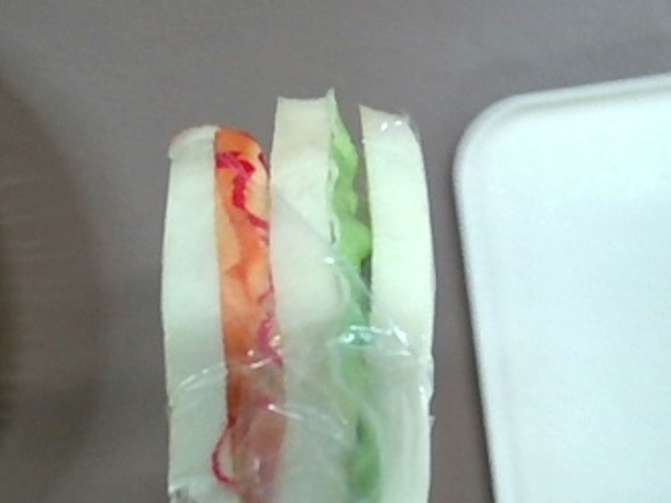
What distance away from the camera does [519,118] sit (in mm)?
343

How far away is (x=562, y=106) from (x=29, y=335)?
0.27m

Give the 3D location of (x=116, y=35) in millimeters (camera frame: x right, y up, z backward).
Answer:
(-98, 97, -365)

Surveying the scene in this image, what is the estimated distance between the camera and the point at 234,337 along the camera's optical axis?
11.3 centimetres

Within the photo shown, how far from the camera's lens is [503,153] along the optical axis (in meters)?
0.34

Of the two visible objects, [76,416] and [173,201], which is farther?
[76,416]

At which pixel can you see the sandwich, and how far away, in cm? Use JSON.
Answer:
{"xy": [299, 406], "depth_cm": 10.9}

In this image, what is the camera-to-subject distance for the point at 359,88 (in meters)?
0.35

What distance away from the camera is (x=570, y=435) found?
1.147 ft

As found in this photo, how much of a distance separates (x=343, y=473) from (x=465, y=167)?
25.6 cm

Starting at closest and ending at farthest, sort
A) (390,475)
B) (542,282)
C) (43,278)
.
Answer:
1. (390,475)
2. (542,282)
3. (43,278)

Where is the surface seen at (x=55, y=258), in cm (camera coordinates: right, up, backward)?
(-13.0, -0.4, -37.6)

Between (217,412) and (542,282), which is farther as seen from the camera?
(542,282)

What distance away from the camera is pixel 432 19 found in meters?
0.35

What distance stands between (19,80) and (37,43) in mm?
19

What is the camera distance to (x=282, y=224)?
121 millimetres

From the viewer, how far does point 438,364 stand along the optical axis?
1.175ft

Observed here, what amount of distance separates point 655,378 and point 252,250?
0.917 feet
